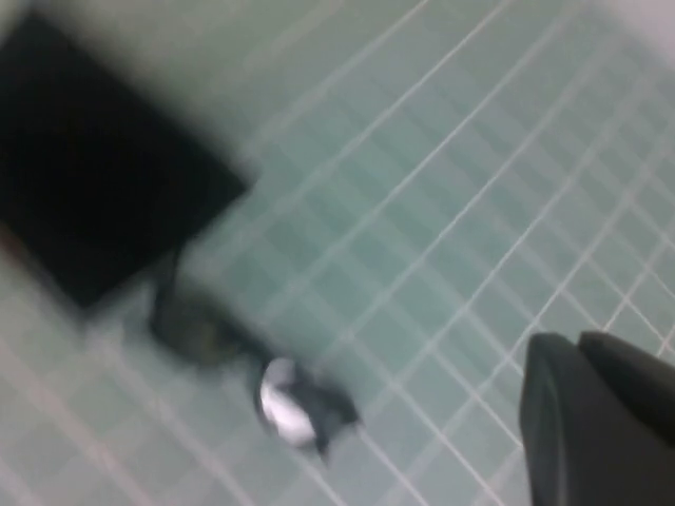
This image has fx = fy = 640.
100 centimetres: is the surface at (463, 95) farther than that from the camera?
no
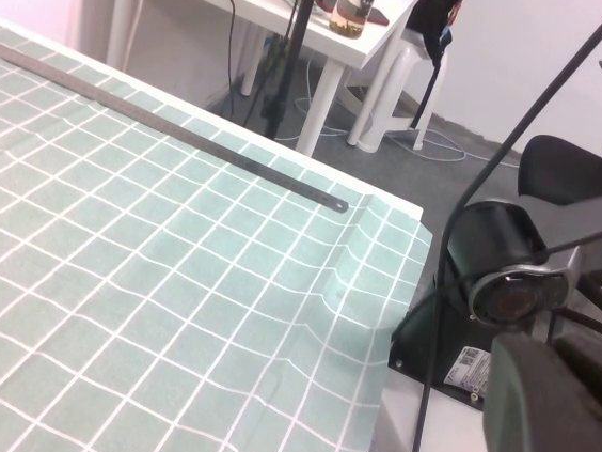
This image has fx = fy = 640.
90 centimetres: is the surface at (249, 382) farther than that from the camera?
no
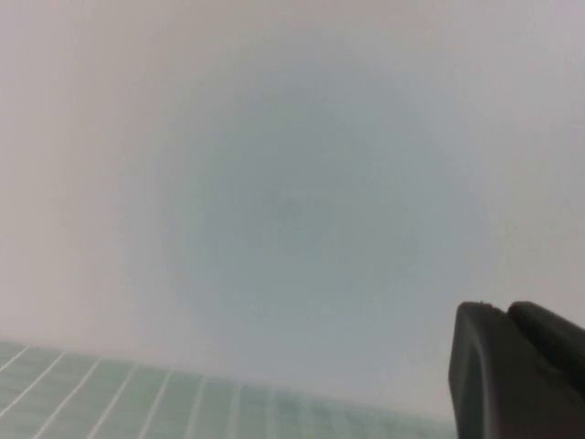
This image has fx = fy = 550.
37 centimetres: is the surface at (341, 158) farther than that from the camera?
yes
